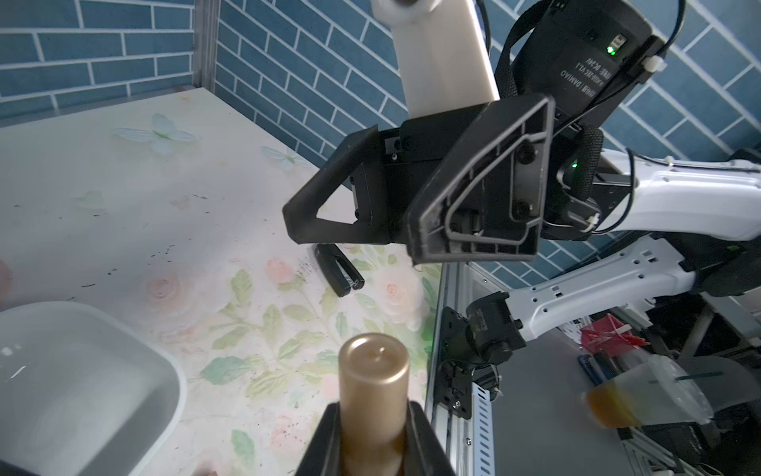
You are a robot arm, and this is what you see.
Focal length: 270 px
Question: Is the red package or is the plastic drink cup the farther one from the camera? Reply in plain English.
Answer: That's the red package.

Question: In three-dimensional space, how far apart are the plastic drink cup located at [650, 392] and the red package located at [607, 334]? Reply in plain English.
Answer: Roughly 28.0 cm.

